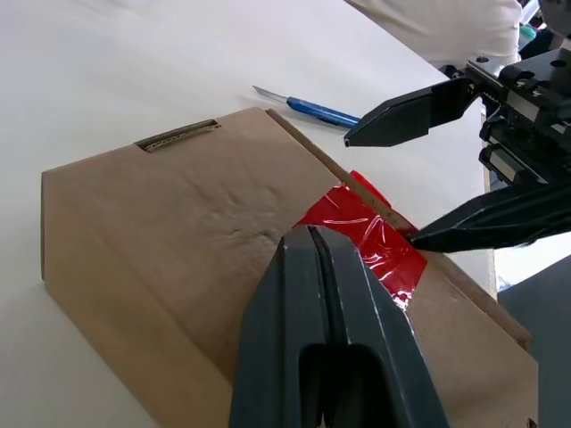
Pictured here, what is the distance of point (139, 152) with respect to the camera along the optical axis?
0.110 m

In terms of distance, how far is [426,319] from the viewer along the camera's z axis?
111 millimetres

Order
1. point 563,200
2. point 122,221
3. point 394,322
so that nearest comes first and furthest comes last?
point 394,322 < point 122,221 < point 563,200

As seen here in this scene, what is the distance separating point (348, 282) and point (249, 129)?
0.089 meters

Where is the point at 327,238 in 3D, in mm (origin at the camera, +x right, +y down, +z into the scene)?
(12, 6, 97)

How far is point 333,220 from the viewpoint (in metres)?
0.124

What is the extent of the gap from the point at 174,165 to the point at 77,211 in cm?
3.3

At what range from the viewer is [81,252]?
0.305 ft

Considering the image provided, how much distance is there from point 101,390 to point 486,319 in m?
0.128

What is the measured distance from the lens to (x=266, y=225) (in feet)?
0.360

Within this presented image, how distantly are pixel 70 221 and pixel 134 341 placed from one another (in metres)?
0.036

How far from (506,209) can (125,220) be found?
140mm

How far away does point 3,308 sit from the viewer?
10.9 cm

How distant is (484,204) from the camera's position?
144 mm

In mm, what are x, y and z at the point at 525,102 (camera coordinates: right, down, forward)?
(107, -50, 154)

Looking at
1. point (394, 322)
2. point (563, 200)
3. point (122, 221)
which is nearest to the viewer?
point (394, 322)

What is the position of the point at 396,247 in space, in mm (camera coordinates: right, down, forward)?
(40, 12, 126)

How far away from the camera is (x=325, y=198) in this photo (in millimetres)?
129

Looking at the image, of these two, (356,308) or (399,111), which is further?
(399,111)

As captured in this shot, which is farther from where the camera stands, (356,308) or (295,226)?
(295,226)

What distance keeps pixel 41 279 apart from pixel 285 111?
18.4 cm

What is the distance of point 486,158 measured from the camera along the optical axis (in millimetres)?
173

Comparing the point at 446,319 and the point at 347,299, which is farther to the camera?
the point at 446,319
